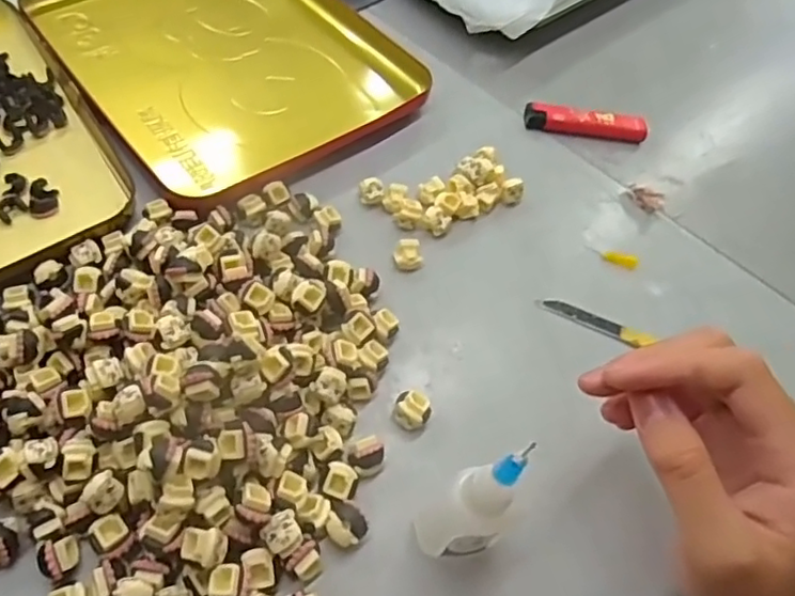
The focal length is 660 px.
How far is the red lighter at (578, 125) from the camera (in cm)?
44.0
